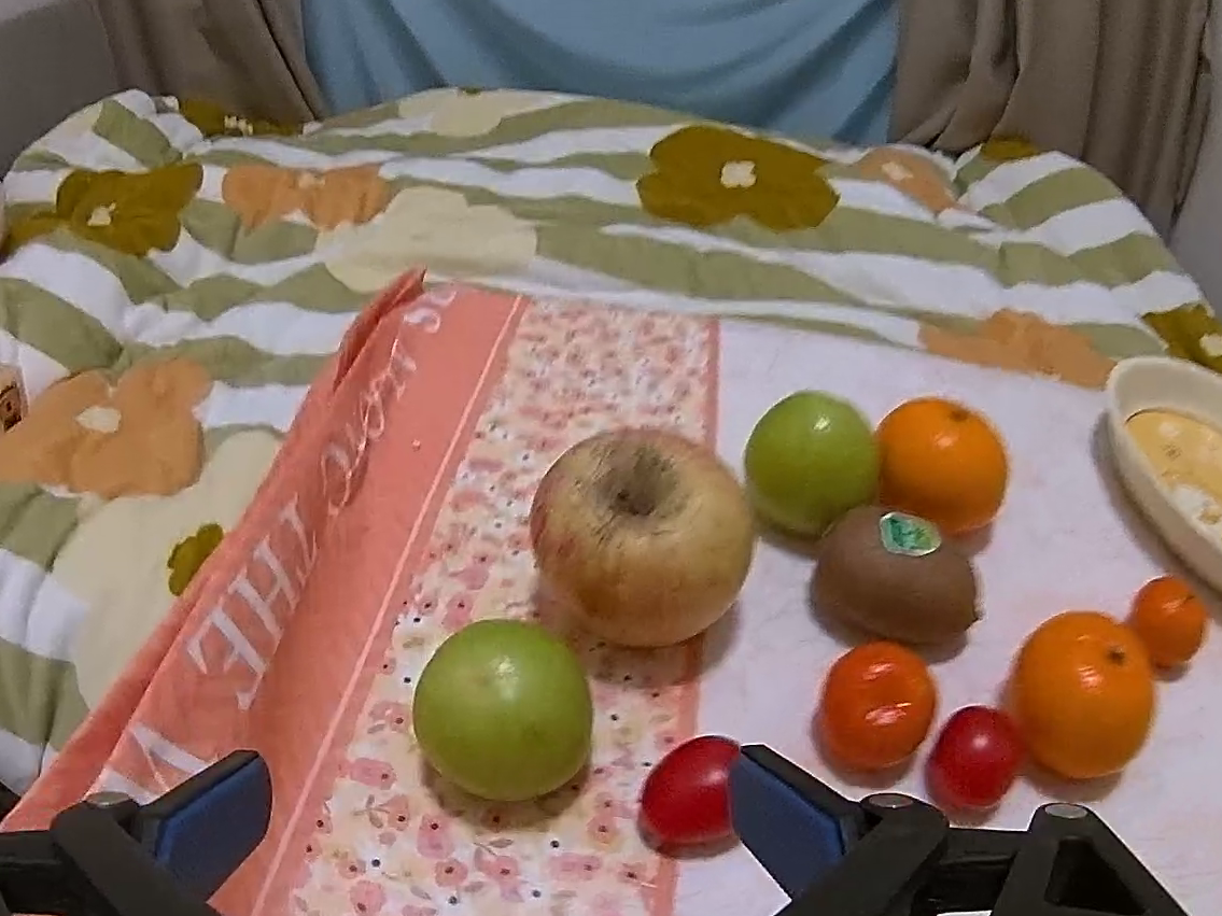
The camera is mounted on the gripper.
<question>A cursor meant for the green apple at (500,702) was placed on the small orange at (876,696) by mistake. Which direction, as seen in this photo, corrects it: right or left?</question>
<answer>left</answer>
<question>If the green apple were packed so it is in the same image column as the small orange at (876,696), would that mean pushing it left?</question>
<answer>no</answer>
